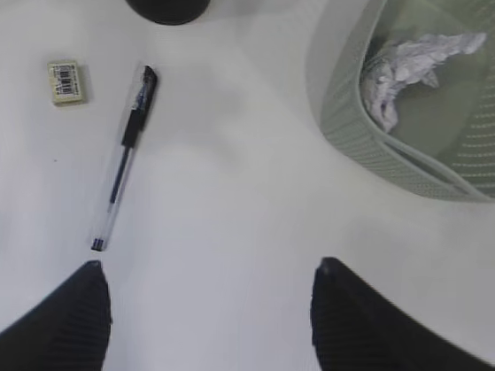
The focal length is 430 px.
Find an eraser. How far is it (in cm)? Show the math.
Position in the image: (65, 81)
Opposite edges: (64, 60), (69, 105)
Apparent span = sqrt((69 - 64)^2 + (105 - 60)^2) = 45 px
True span: about 3.4 cm
Distance = focal length * true span / apparent span = 430 * 3.4 / 45 = 32.5 cm
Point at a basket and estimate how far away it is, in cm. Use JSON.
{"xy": [344, 101], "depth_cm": 30.1}
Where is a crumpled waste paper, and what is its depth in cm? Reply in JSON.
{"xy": [406, 69], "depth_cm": 32.1}
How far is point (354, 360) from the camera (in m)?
0.091
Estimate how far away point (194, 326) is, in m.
0.334
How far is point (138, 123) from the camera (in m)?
0.341
